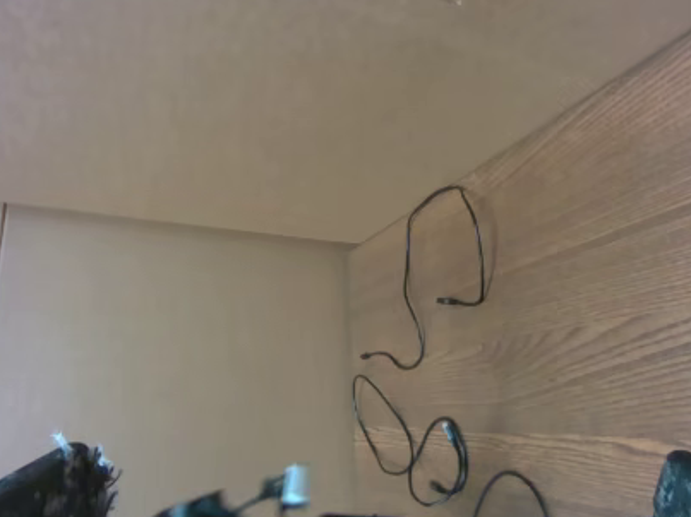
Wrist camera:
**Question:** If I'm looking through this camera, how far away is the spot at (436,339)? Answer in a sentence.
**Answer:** I'd say 35 inches.

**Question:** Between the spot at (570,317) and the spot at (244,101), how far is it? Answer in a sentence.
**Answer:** I get 18 inches.

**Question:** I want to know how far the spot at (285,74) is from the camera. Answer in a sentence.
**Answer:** It's roughly 23 inches from the lens.

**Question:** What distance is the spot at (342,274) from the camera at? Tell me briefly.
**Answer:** About 49 inches.

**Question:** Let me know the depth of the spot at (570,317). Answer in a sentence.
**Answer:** It's 24 inches away.

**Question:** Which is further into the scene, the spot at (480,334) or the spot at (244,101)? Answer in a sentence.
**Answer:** The farther one is the spot at (480,334).

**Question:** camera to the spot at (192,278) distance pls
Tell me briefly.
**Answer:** Roughly 44 inches.

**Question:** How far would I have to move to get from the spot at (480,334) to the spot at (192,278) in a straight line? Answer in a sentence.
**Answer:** My estimate is 24 inches.

